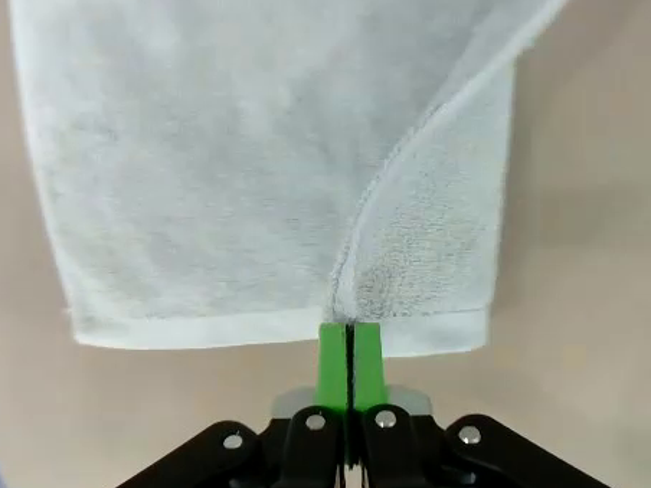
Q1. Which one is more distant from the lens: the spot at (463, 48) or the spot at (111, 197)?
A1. The spot at (111, 197)

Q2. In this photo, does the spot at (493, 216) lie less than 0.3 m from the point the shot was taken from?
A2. Yes

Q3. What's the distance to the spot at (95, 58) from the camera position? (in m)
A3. Approximately 0.237 m

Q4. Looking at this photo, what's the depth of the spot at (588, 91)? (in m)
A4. Approximately 0.220 m

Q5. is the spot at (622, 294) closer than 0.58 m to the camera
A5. Yes

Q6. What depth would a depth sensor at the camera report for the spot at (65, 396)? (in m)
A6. Approximately 0.307 m

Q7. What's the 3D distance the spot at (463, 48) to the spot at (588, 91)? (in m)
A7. Approximately 0.065 m

